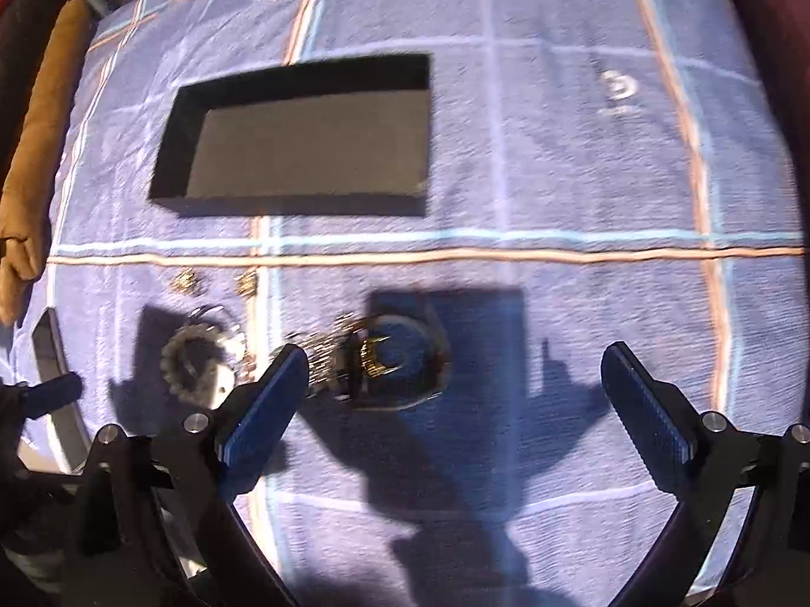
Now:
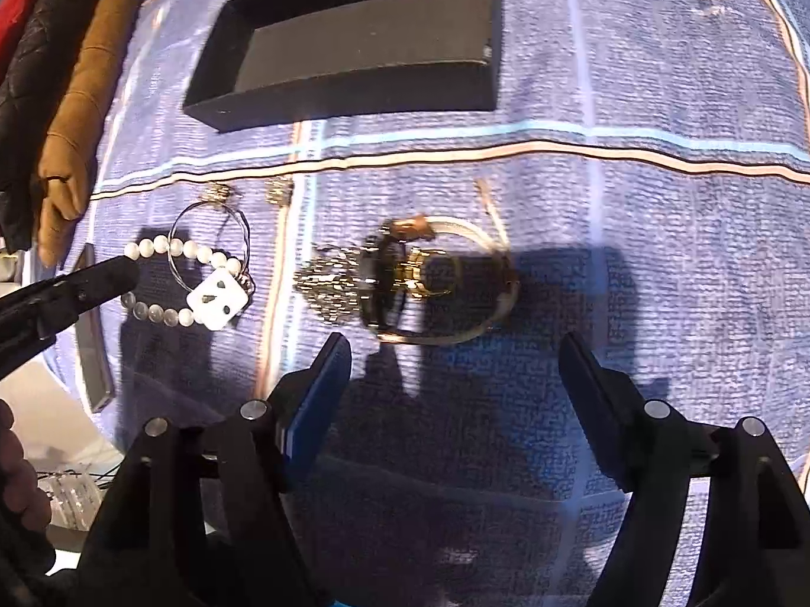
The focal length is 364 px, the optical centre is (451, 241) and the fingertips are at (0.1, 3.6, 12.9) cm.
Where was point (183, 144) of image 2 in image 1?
[145, 224]
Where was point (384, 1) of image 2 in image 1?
[330, 101]
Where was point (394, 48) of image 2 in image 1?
[341, 167]
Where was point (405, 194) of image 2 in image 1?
[354, 290]
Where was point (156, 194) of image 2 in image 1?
[121, 270]
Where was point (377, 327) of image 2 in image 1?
[344, 398]
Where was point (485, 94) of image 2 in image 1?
[418, 207]
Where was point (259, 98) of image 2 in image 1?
[221, 201]
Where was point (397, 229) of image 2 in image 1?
[354, 322]
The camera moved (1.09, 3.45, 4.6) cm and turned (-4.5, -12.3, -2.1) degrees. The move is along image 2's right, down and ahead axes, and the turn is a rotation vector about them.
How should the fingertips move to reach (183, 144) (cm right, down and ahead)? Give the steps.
In image 1: (145, 224)
Lens distortion: too large to triangulate
Depth by eye ≈ 22.1 cm
Right of the camera ≈ -21.0 cm
Down from the camera ≈ -7.6 cm
From the fingertips = (right, down, depth) − fingertips = (-21.0, -7.6, 22.1) − (0.1, 3.6, 12.9) = (-21.1, -11.2, 9.2) cm
Between the fingers? no
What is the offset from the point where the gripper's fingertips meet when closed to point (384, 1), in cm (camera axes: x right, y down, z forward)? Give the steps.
In image 1: (330, 101)
Lens distortion: too large to triangulate
Depth by eye ≈ 20.2 cm
Right of the camera ≈ -4.5 cm
Down from the camera ≈ -16.0 cm
From the fingertips = (right, down, depth) − fingertips = (-4.5, -16.0, 20.2) − (0.1, 3.6, 12.9) = (-4.6, -19.6, 7.3) cm
Between the fingers? no
